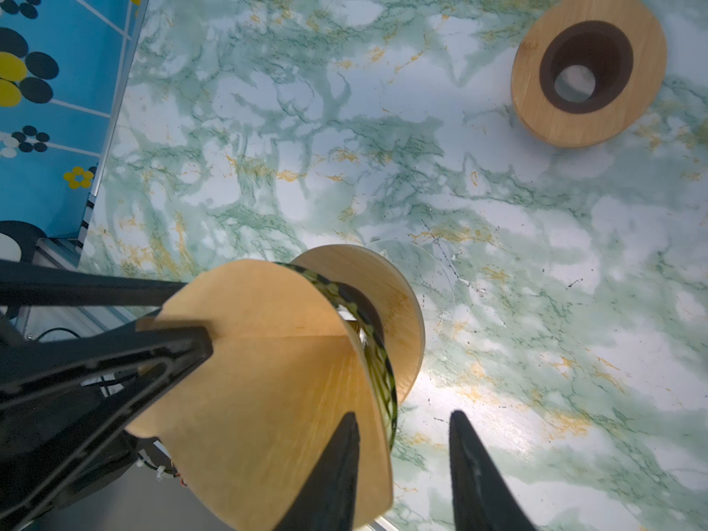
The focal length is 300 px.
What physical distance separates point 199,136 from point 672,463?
1.782 ft

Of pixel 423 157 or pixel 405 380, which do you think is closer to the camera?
pixel 405 380

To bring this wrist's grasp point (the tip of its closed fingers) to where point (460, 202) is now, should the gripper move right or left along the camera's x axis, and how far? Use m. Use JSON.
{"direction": "right", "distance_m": 0.082}

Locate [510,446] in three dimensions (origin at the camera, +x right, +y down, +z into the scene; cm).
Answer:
(14.1, 15.2, 24.8)

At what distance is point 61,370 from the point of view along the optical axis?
102mm

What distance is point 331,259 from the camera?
17.3 cm

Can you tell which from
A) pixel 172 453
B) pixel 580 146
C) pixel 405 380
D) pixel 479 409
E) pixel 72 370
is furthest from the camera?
pixel 479 409

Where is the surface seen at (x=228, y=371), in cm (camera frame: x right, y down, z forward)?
(-5.4, 4.4, 14.5)

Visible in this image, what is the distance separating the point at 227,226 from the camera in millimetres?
368

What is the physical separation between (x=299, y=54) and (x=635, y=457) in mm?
461

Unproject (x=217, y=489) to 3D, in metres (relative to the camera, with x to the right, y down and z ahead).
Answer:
(-0.051, 0.081, 0.127)

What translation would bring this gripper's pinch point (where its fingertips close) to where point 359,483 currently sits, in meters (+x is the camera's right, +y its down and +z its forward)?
(-0.013, 0.021, 0.009)

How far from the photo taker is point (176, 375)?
12.7 centimetres

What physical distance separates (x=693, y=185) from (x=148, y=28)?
0.581 meters

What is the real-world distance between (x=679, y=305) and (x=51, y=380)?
0.344 metres

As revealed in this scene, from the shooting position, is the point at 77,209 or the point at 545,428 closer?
the point at 545,428

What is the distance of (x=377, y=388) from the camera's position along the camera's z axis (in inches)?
4.09

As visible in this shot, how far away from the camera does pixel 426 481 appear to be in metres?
0.284

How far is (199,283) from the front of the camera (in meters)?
0.117

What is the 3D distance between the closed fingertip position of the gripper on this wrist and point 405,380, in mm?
67

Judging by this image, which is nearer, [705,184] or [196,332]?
[196,332]

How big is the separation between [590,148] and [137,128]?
0.505 metres

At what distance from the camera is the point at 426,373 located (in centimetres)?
27.7

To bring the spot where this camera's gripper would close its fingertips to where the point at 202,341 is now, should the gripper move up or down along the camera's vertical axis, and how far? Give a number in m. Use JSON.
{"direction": "up", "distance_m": 0.021}

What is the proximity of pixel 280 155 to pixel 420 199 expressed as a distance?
0.160m

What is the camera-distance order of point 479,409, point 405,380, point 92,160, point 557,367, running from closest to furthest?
point 405,380
point 557,367
point 479,409
point 92,160

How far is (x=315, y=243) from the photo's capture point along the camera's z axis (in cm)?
32.0
